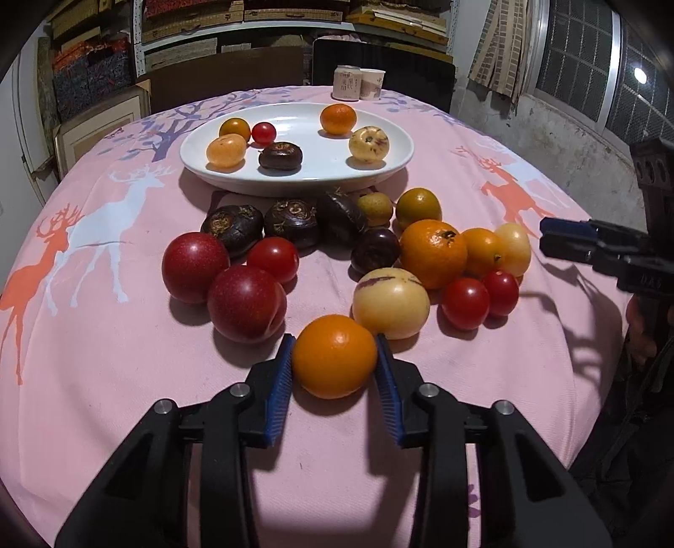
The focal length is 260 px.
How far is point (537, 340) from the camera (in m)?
0.135
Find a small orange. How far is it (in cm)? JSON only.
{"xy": [335, 356], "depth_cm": 9.5}
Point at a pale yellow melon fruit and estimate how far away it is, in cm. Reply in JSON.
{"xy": [391, 302], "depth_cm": 11.8}
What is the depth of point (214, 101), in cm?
48.1
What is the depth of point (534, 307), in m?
0.153
